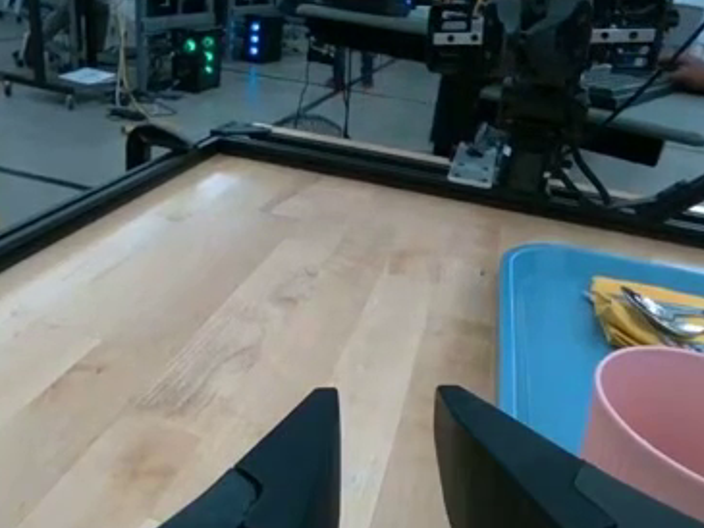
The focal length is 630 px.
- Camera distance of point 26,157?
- 114.4 inches.
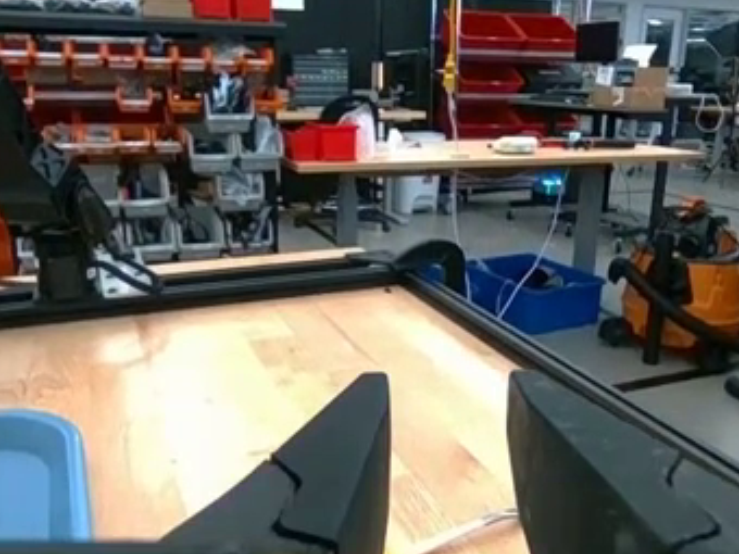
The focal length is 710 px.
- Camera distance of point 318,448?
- 3.0 inches.
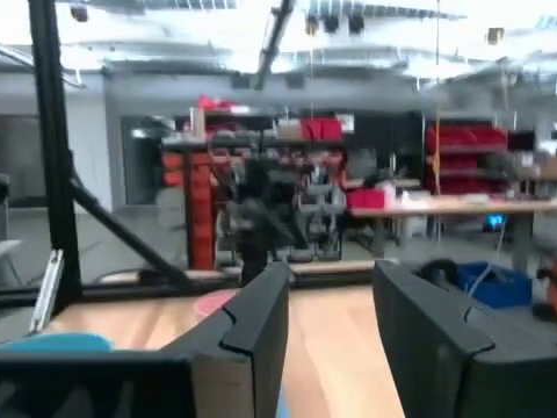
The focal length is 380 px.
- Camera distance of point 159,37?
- 166.0 inches.
